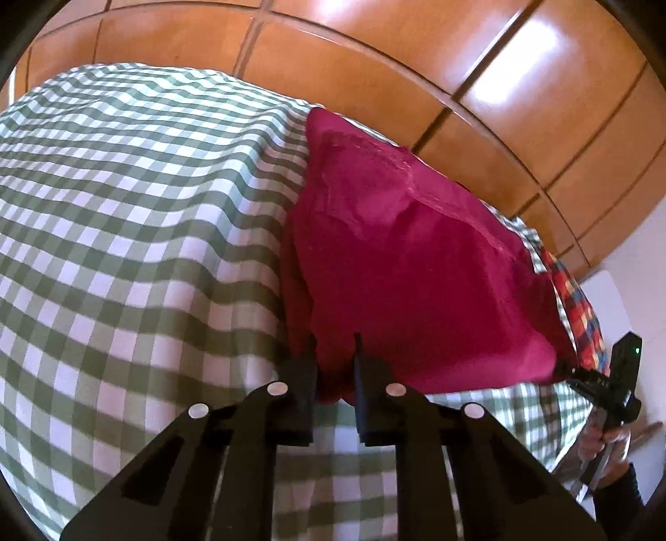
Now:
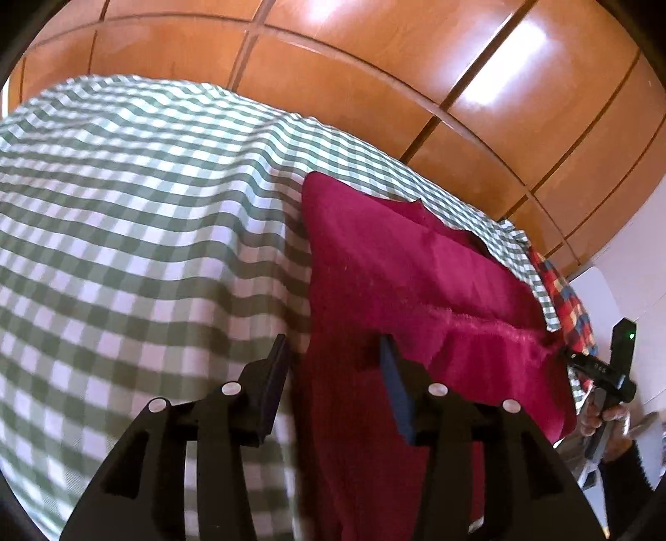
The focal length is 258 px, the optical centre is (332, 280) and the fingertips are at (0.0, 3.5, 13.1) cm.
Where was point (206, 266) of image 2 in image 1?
[188, 245]
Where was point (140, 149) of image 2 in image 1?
[136, 130]
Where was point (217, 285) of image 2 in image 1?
[199, 267]
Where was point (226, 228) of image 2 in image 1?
[215, 207]
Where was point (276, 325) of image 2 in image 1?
[260, 314]
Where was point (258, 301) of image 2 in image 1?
[243, 287]
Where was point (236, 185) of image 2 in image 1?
[231, 164]
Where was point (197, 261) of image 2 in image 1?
[180, 240]
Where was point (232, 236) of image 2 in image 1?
[221, 216]
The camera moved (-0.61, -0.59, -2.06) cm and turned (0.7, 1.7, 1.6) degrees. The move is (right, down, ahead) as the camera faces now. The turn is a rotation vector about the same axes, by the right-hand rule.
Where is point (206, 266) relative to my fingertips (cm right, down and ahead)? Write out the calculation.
Match in image 1: (188, 245)
Lens distortion: too large to triangulate
Depth by eye ≈ 13.9 cm
Right of the camera ≈ -7.4 cm
Down from the camera ≈ -0.9 cm
Offset = (right, down, depth) - fingertips = (-7.4, -0.9, 13.9) - (0.0, 3.5, 13.1) = (-7.4, -4.4, 0.8) cm
If I closed now, would that point be between the fingertips? no
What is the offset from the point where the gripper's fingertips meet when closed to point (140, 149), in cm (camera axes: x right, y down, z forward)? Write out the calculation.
Match in image 1: (136, 130)
Lens distortion: too large to triangulate
Depth by eye ≈ 17.8 cm
Right of the camera ≈ -19.2 cm
Down from the camera ≈ -13.2 cm
Offset = (right, down, depth) - fingertips = (-19.2, -13.2, 17.8) - (0.0, 3.5, 13.1) = (-19.2, -16.7, 4.7) cm
If I closed now, would that point be between the fingertips? no
